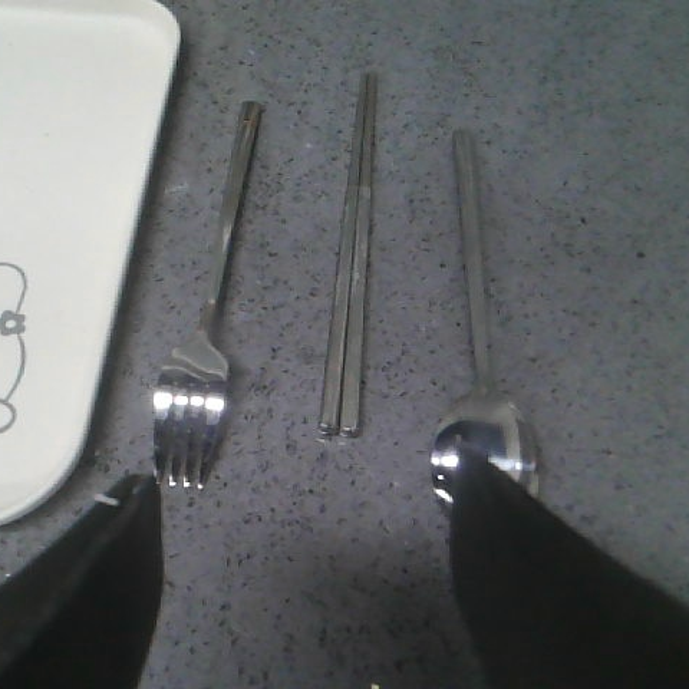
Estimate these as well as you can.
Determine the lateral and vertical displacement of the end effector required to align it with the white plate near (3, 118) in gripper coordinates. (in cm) left by 14 centimetres and up by 5 centimetres
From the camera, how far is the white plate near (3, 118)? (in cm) 33 centimetres
